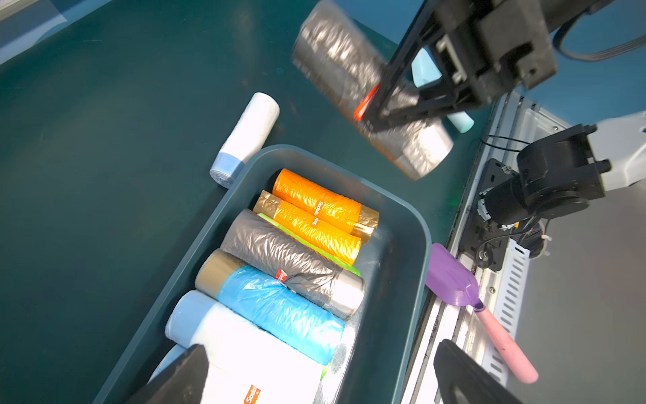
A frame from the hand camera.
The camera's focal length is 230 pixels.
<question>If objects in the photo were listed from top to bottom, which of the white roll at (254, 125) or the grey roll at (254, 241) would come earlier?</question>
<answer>The white roll.</answer>
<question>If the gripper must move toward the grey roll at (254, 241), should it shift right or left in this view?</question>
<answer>Left.</answer>
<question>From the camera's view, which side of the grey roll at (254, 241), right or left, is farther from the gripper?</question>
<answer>Left.</answer>
